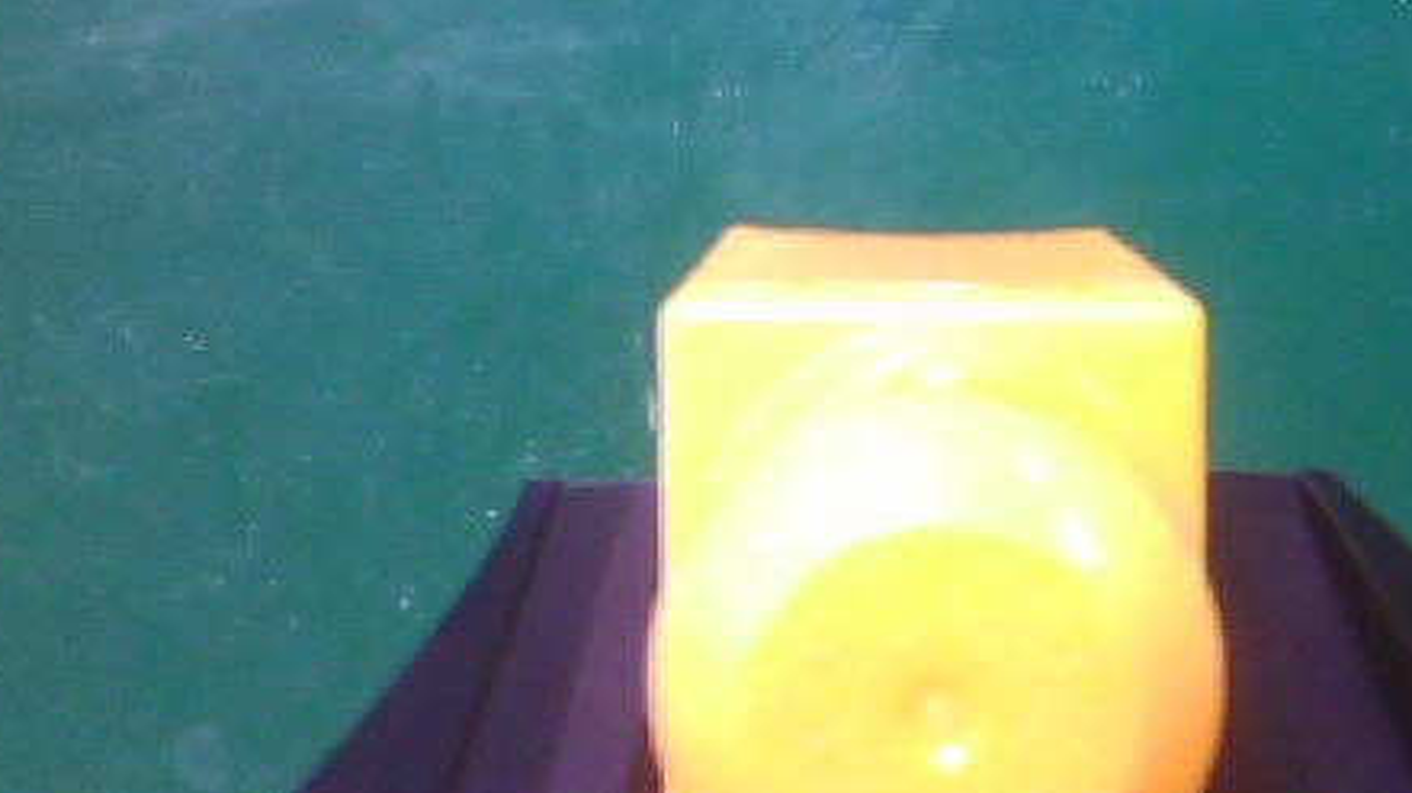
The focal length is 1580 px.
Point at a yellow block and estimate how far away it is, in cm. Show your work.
Position in the image: (938, 650)
Endpoints: (659, 611), (1214, 611)
Size in the image = 1214 - 659 = 555 px
Actual size ≈ 2.8 cm
Distance from the camera = focal length × actual size / size in the image = 1580 × 2.8 / 555 = 8.0 cm
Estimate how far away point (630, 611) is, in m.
0.098
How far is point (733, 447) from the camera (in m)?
0.092
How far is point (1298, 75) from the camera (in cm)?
23.5
